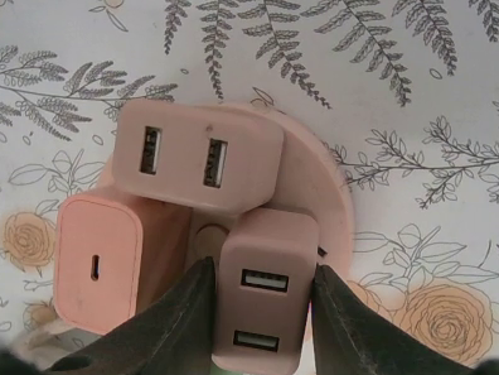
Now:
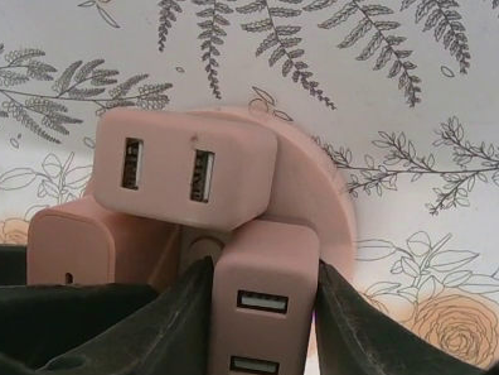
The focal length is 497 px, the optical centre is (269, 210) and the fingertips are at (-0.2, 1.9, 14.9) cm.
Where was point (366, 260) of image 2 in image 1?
[360, 252]
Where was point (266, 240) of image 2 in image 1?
[270, 225]
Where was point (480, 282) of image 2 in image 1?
[468, 272]
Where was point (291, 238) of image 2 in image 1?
[294, 224]
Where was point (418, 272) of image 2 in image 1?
[409, 263]
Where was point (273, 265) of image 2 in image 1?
[276, 246]
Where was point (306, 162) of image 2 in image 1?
[309, 155]
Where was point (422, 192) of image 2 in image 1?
[413, 187]
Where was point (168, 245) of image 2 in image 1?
[179, 232]
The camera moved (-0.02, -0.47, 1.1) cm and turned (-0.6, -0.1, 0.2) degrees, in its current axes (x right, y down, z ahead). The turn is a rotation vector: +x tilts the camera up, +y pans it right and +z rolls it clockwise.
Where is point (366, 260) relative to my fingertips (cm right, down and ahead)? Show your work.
In image 1: (360, 252)
Lens distortion: small
Without the rotation = (360, 252) rotated by (0.6, 0.1, -0.2) degrees = (361, 246)
Parallax in y = 246 - 260 = -14 px
Pixels from centre = 246 - 210 = 36 px
Depth = (focal length · move down - pixels from centre · move ahead) / parallax = (497 · (-0.47) - 36 · 1.1) / (-14) = (-233.59 - 39.6) / (-14) = -273.19 / (-14) = 19.5 cm
Right of the camera = (x - centre x) · depth / focal length = (366 - 269) · 19.5 / 497 = 3.8 cm
Down from the camera = (y - centre y) · depth / focal length = (260 - 210) · 19.5 / 497 = 2.0 cm
From the fingertips = (right, down, depth) - fingertips = (3.8, 2.0, 19.5) - (-0.2, 1.9, 14.9) = (4.0, 0.1, 4.6) cm
Would closing now pinch that exact spot? no
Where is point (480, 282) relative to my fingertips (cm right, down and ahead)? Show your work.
In image 1: (468, 272)
Lens distortion: small
Without the rotation = (468, 272) rotated by (0.6, 0.1, -0.2) degrees = (469, 266)
Parallax in y = 266 - 282 = -16 px
Pixels from centre = 266 - 210 = 56 px
Depth = (focal length · move down - pixels from centre · move ahead) / parallax = (497 · (-0.47) - 56 · 1.1) / (-16) = (-233.59 - 61.6) / (-16) = -295.19 / (-16) = 18.4 cm
Right of the camera = (x - centre x) · depth / focal length = (480 - 269) · 18.4 / 497 = 7.8 cm
Down from the camera = (y - centre y) · depth / focal length = (282 - 210) · 18.4 / 497 = 2.7 cm
From the fingertips = (right, down, depth) - fingertips = (7.8, 2.7, 18.4) - (-0.2, 1.9, 14.9) = (8.0, 0.8, 3.5) cm
Would closing now pinch that exact spot? no
